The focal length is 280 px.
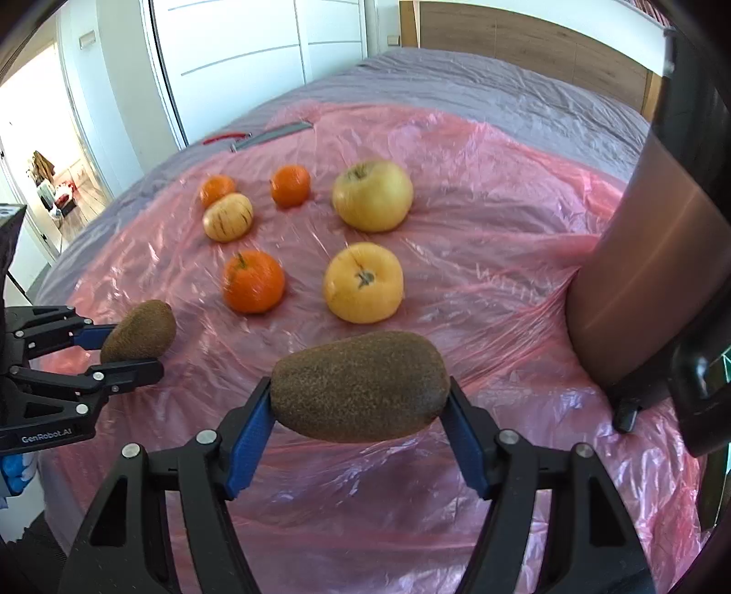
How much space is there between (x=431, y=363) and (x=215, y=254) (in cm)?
22.8

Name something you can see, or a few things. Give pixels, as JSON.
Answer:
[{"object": "steel appliance", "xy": [648, 283]}]

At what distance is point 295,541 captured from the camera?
95mm

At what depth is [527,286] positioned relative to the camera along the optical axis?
183 mm

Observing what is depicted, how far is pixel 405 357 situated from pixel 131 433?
0.190 meters

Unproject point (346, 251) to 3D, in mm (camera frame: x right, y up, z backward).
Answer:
(-6, 35, -178)

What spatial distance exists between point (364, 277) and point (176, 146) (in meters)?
0.981

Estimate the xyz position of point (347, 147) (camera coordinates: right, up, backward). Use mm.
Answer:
(-11, 196, -308)

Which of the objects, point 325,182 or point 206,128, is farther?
point 206,128

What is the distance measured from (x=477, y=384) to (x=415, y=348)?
2.65 inches

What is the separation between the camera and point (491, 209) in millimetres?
224

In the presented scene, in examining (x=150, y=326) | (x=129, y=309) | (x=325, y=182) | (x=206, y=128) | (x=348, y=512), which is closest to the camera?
(x=348, y=512)

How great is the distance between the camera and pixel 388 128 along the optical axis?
328mm

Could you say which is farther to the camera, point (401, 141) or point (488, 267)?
point (401, 141)

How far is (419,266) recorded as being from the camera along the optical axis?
195 millimetres

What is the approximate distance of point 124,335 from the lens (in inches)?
5.21

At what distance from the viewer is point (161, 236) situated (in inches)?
10.46

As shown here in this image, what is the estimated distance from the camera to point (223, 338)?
0.184m
